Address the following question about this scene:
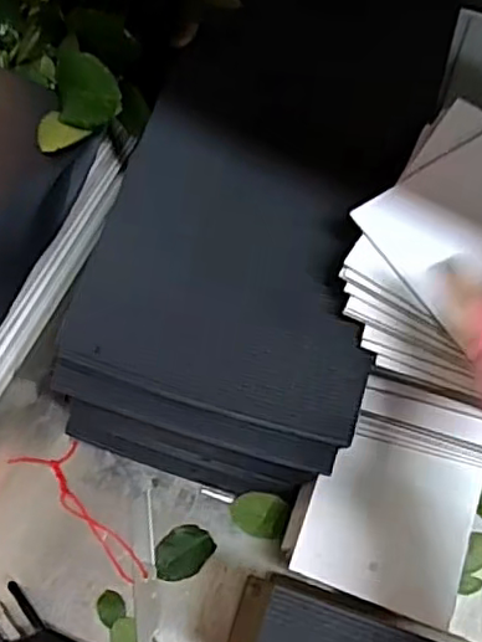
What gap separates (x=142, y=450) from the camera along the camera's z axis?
60.9cm

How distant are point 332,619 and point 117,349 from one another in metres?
0.221

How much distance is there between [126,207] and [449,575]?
0.352 meters

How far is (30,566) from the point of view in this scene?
1.904ft

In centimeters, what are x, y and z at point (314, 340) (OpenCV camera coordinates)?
(4.9, 1.5, 50.4)

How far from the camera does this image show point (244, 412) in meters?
0.494

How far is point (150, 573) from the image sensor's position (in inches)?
22.98

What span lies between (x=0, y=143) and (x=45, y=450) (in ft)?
0.871

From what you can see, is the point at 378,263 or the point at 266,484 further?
the point at 266,484

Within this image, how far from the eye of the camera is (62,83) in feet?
1.852

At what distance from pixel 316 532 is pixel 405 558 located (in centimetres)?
6.7

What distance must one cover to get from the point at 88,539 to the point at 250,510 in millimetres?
141

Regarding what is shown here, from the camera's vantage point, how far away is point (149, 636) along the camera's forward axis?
561 millimetres

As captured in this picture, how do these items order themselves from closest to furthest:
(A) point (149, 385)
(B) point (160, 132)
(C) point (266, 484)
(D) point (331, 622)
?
(D) point (331, 622) < (A) point (149, 385) < (B) point (160, 132) < (C) point (266, 484)

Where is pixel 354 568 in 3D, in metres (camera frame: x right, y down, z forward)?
(0.082, 0.181, 0.525)

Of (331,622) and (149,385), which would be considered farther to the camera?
(149,385)

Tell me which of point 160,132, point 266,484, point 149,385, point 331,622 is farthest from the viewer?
point 266,484

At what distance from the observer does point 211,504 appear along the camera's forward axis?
0.618 metres

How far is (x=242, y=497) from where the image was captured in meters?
0.621

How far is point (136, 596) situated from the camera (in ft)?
1.879

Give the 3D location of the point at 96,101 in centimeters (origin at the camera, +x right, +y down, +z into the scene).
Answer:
(-10.6, -15.6, 53.4)

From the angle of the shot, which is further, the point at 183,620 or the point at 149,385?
the point at 183,620

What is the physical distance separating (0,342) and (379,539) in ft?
1.137
